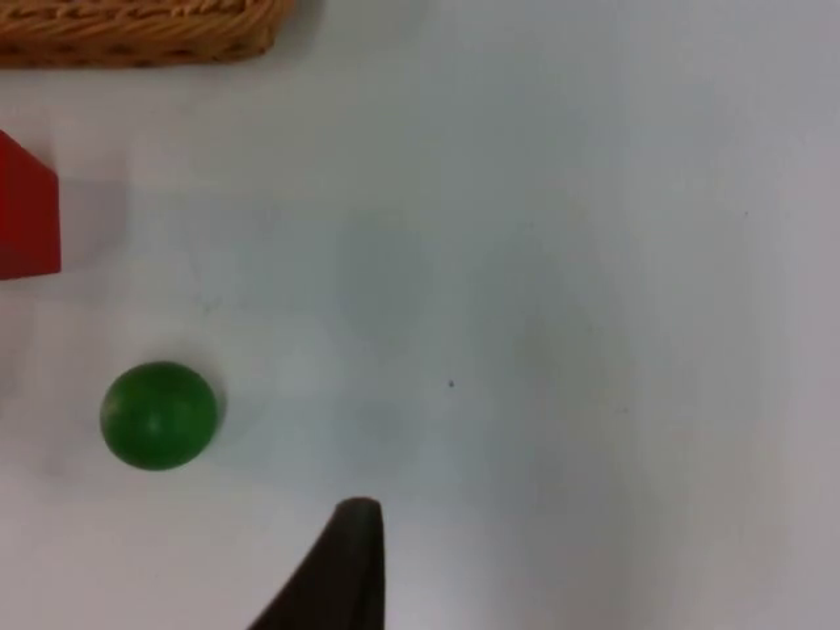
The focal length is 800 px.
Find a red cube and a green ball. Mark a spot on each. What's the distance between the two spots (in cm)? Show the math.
Red cube: pixel (30, 229), depth ≈ 34.1 cm
Green ball: pixel (159, 416), depth ≈ 31.4 cm
Offset across the image ≈ 9.9 cm
Depth offset = 34.1 - 31.4 = 2.7 cm
Total distance = √(offset across the image² + depth offset²) = √(9.9² + 2.7²) = 10.3 cm
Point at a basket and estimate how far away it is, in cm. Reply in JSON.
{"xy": [47, 33], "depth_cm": 33.1}
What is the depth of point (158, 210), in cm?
37.1
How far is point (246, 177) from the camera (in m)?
0.37
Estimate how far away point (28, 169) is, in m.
0.35
